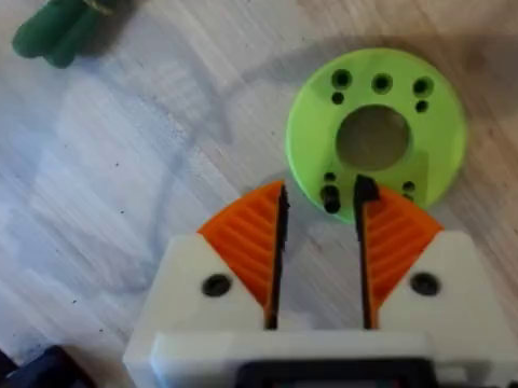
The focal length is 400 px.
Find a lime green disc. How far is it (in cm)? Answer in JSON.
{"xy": [377, 81], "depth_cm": 20.1}
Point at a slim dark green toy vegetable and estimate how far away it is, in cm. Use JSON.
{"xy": [55, 32], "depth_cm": 20.0}
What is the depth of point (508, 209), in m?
0.223
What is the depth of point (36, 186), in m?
0.244
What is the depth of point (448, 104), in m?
0.192
